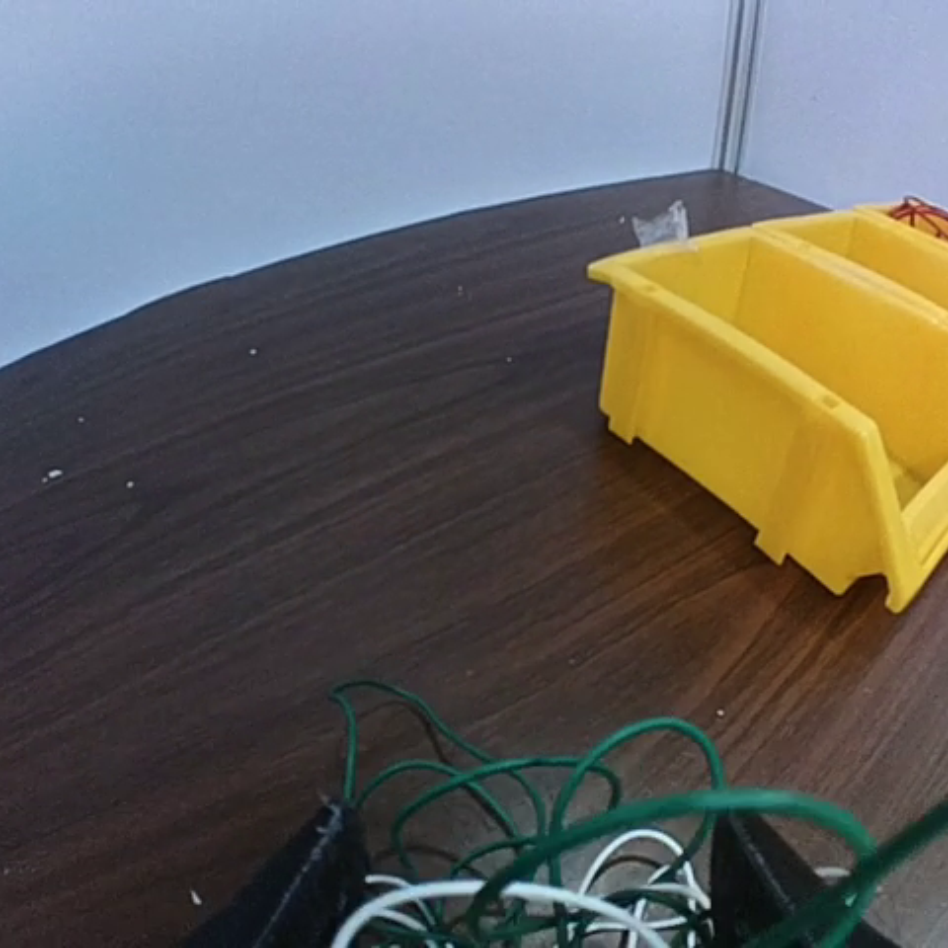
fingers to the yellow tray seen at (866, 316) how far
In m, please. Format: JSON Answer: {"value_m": 0.280}
